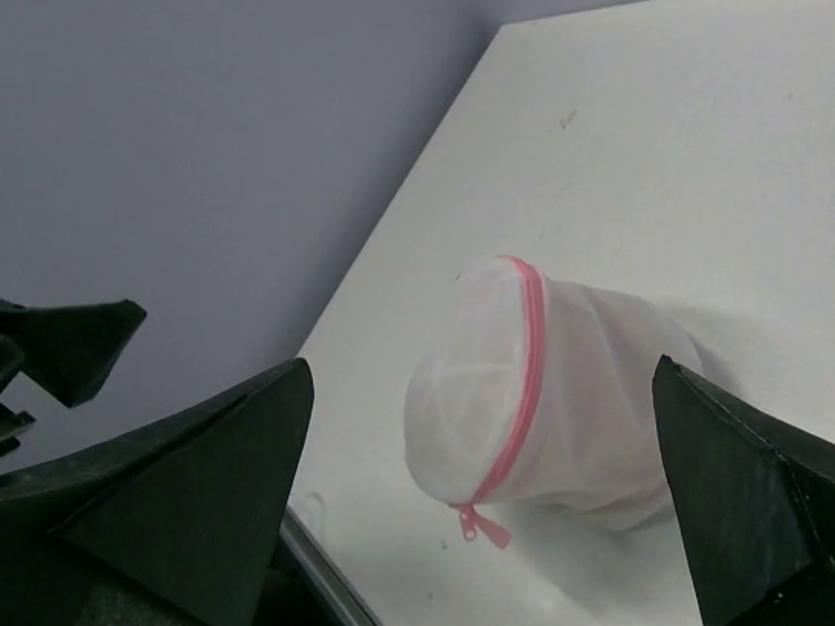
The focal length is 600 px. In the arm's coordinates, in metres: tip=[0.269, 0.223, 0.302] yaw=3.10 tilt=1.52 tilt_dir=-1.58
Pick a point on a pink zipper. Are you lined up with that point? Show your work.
Pink zipper: at (473, 521)
Where the gripper would land, going straight down: (812, 581)
Offset right in the picture ≈ -0.240 m
Offset up in the picture ≈ 0.071 m
Picture right, in the arm's axes = (cos(yaw), sin(yaw)) = (cos(3.10), sin(3.10)) = (-0.999, 0.042)
Picture up, in the arm's axes = (-sin(yaw), cos(yaw)) = (-0.042, -0.999)
Move = offset right · picture right + offset up · picture up = -0.240 · (-0.999, 0.042) + 0.071 · (-0.042, -0.999) = (0.237, -0.081) m
Target = tip + move = (0.269, 0.223) + (0.237, -0.081) = (0.506, 0.142) m
Distance to move = √(0.237² + (-0.081)²) = 0.250 m
Lined up (within 0.02 m)? 0.250 ≥ 0.02, so no
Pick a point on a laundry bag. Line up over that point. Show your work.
Laundry bag: at (527, 409)
Where the gripper would land, going straight down: (812, 581)
Offset right in the picture ≈ -0.084 m
Offset up in the picture ≈ 0.070 m
Picture right, in the arm's axes = (cos(yaw), sin(yaw)) = (cos(3.10), sin(3.10)) = (-0.999, 0.042)
Picture up, in the arm's axes = (-sin(yaw), cos(yaw)) = (-0.042, -0.999)
Move = offset right · picture right + offset up · picture up = -0.084 · (-0.999, 0.042) + 0.070 · (-0.042, -0.999) = (0.081, -0.073) m
Target = tip + move = (0.269, 0.223) + (0.081, -0.073) = (0.350, 0.150) m
Distance to move = √(0.081² + (-0.073)²) = 0.109 m
Lined up before moving (within 0.02 m)? 0.109 ≥ 0.02, so no
